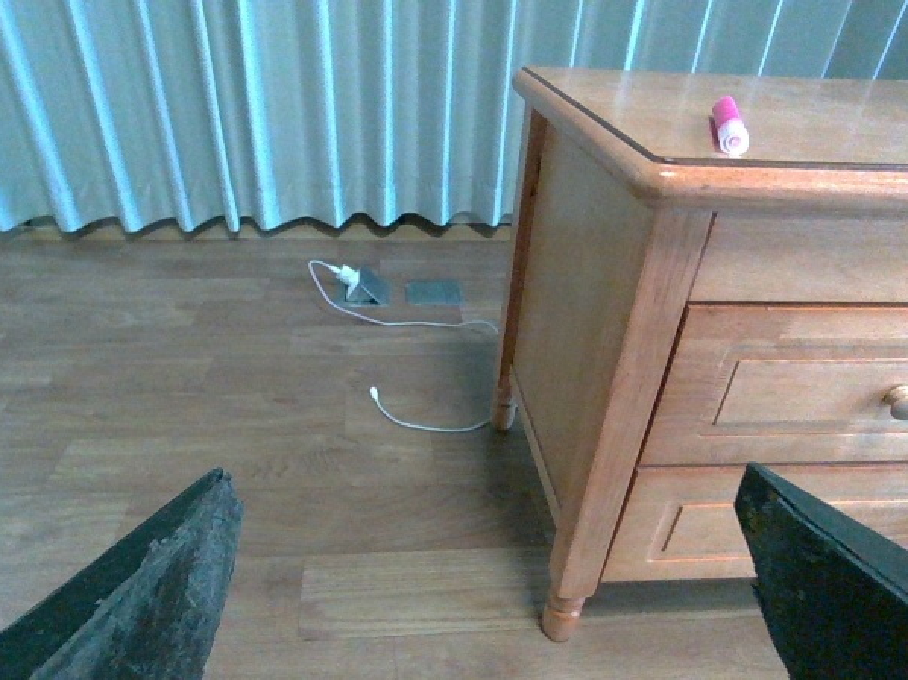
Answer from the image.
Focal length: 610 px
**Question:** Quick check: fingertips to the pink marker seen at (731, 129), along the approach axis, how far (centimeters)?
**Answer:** Close to 31.6 centimeters.

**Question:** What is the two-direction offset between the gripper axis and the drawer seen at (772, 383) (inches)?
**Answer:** The gripper should go 9.9 inches to the right and 6.3 inches down.

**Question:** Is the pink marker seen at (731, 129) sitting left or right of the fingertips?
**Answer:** That's right.

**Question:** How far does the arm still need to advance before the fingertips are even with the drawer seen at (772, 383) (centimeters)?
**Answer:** Estimated 30.7 centimeters.

